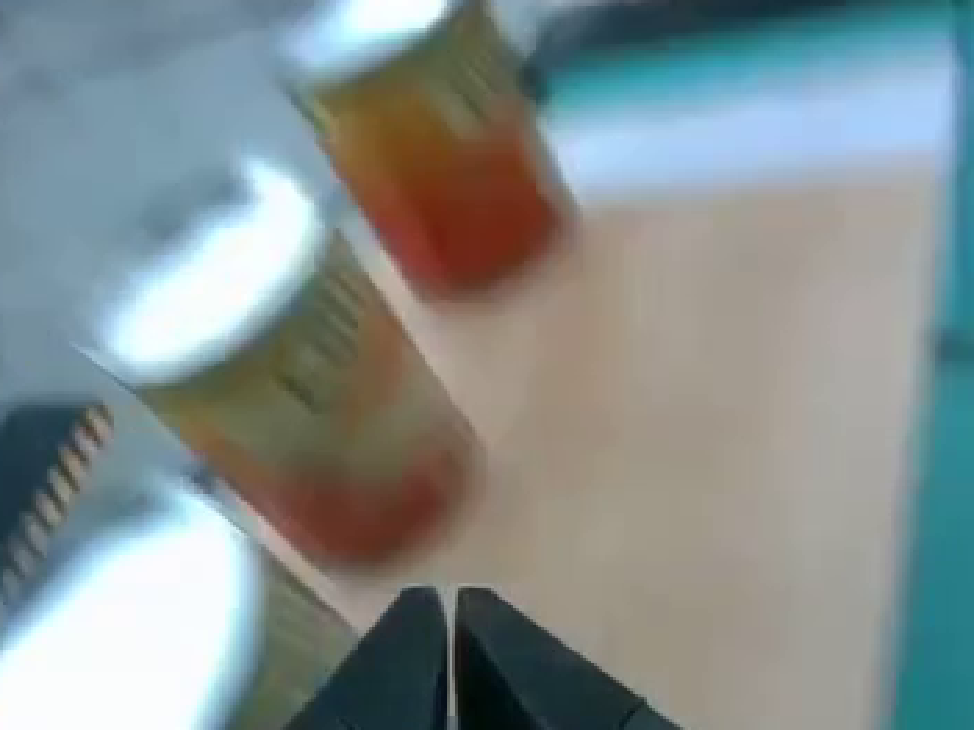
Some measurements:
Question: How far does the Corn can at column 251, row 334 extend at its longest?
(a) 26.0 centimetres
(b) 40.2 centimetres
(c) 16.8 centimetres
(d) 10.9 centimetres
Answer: d

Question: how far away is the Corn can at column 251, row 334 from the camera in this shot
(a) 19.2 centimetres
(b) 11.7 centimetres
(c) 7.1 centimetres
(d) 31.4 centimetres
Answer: a

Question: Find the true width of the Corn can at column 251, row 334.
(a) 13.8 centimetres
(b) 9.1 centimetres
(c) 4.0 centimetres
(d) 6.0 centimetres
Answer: d

